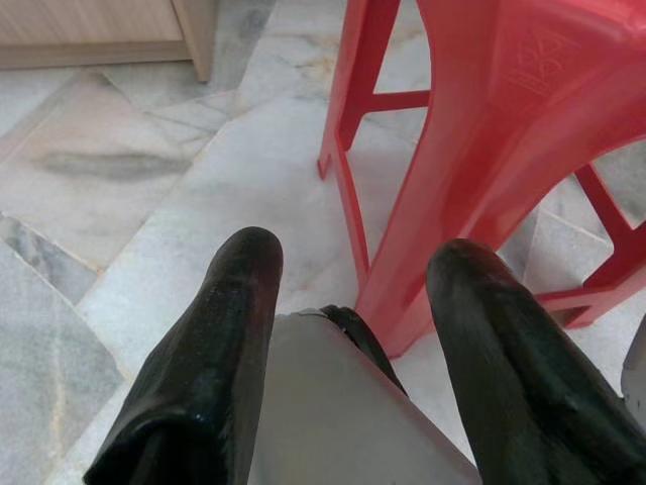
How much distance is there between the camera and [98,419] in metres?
0.490

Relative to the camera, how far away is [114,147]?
66.9cm

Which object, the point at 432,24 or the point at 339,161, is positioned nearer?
the point at 432,24

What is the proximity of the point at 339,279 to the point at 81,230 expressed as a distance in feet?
1.269

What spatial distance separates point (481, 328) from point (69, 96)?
85.9cm

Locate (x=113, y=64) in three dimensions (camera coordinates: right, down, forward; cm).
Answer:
(-39.6, -32.8, 75.5)

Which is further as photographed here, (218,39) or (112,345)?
(218,39)

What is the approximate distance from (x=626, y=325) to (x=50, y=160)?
2.937ft

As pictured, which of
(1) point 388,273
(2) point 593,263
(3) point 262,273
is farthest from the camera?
(2) point 593,263

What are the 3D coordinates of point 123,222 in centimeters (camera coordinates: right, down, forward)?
(-30.2, -2.7, 60.6)

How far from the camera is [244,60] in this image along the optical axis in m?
0.761

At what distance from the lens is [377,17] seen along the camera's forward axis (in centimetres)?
39.6

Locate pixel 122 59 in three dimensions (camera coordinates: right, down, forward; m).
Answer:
(-0.364, -0.324, 0.726)

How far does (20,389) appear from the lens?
1.651 ft

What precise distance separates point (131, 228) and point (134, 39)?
30.8 centimetres

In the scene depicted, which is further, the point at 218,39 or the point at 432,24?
the point at 218,39

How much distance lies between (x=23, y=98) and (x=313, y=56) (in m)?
0.525

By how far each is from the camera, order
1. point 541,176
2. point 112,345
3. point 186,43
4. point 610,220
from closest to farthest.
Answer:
point 541,176
point 610,220
point 112,345
point 186,43

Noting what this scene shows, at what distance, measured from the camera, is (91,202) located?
62.1 centimetres

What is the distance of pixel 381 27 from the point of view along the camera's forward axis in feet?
1.374

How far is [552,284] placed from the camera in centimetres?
57.4

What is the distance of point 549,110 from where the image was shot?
166 mm

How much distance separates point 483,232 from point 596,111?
3.77 inches
